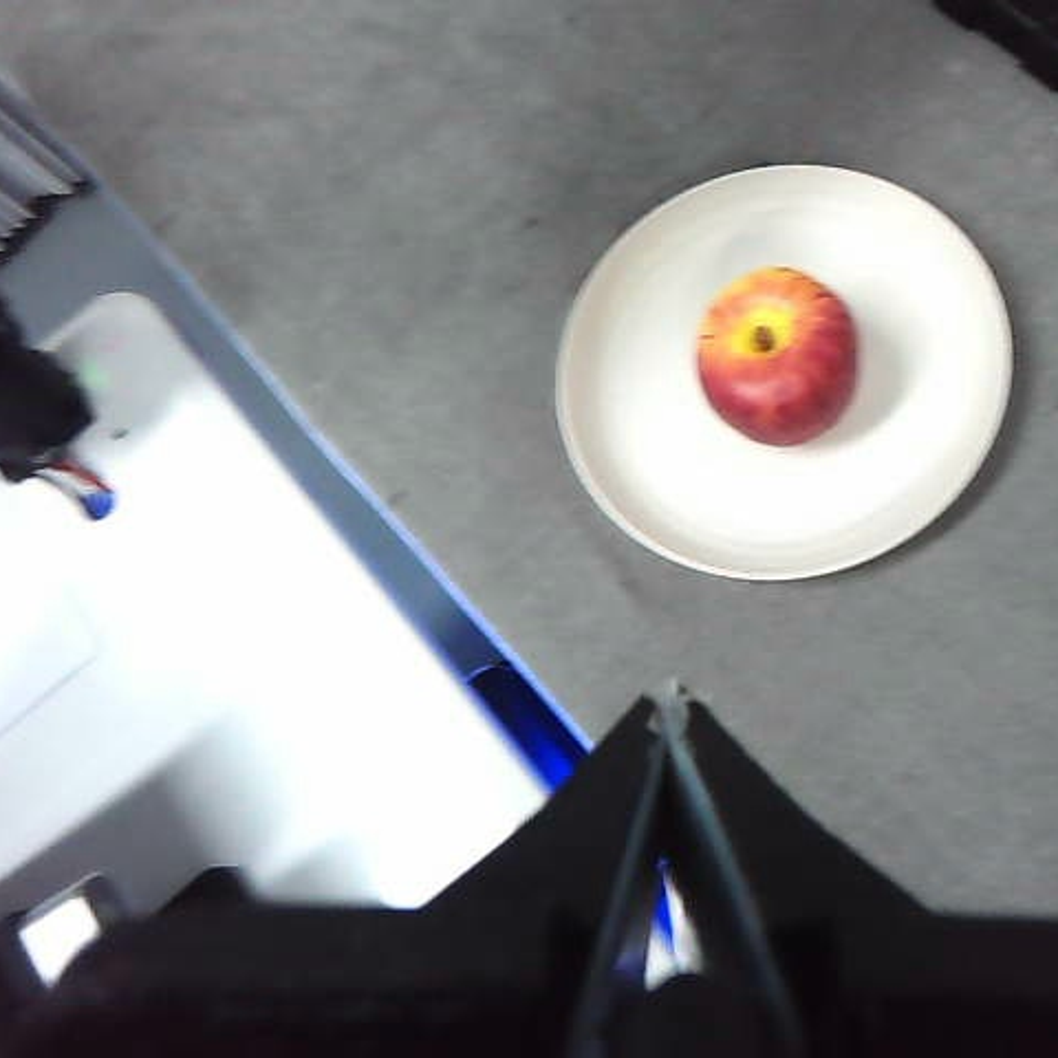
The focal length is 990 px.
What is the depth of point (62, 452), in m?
0.51
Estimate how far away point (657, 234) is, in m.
0.48
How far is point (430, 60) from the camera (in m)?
0.55
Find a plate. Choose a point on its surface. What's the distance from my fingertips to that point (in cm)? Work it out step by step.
Where the fingertips would meet: at (678, 717), depth ≈ 13.4 cm
Plate: at (684, 463), depth ≈ 46.0 cm
Ahead = object depth − fingertip depth = 46.0 − 13.4 = 32.6 cm
Right of the fingertips ≈ 0.3 cm
Down from the fingertips ≈ -5.5 cm
Total distance = √(ahead² + right² + down²) = √(32.6² + 0.3² + (-5.5)²) = 33.1 cm
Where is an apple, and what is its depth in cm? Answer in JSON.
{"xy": [776, 355], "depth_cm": 40.5}
